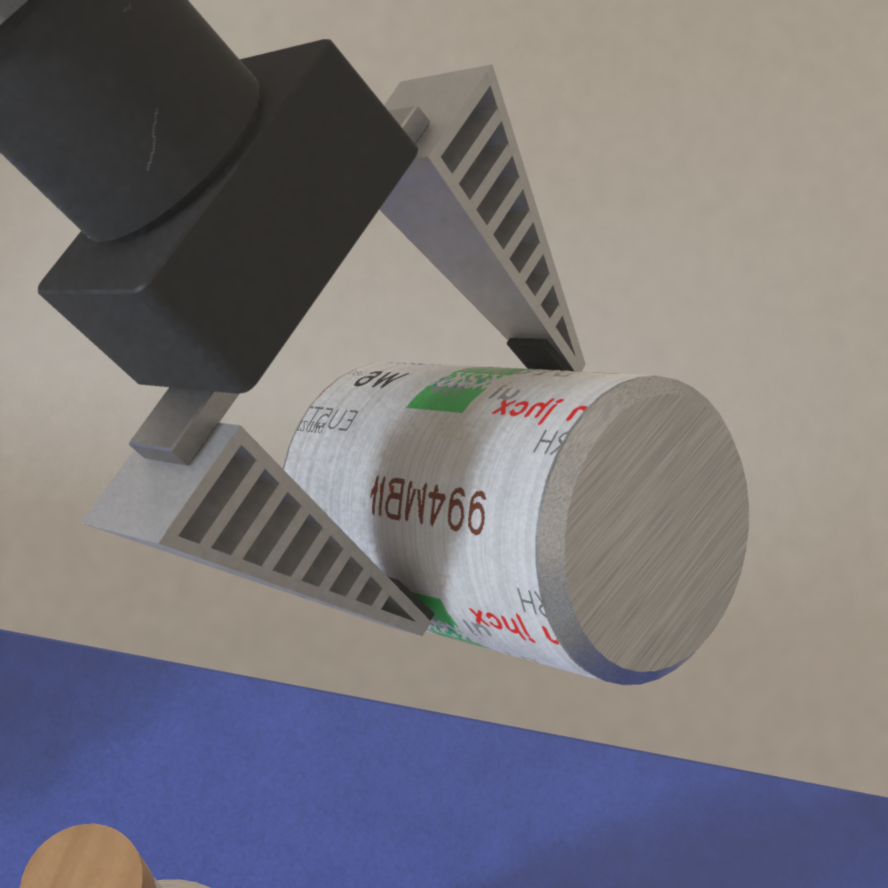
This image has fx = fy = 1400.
Operator: The can at [537, 506] — depth in cm? No need to be exact. Say it as you would aloud.
Robot: thirty-one centimetres
Operator: How far away does pixel [560, 30] sit from the point where this was shot in cm? No need to be exact. Say it as you would aloud.
Robot: two hundred twenty-two centimetres
Operator: How much is the distance from pixel [565, 654] to the can at [537, 506] in cm? No need to be exact. Say it as you would aloud.
Robot: four centimetres
Operator: does pixel [335, 287] sit closer to the lens than pixel [261, 572] does
Robot: no
Operator: Distance of pixel [565, 654] from the lens in cm? No need to be exact. Say it as you would aloud.
Robot: thirty-two centimetres
Operator: Tell me how far into the scene pixel [121, 510] sits, measured from the camera. Measure in cm. No need to be exact. Say it as you would aloud.
Robot: thirty-one centimetres
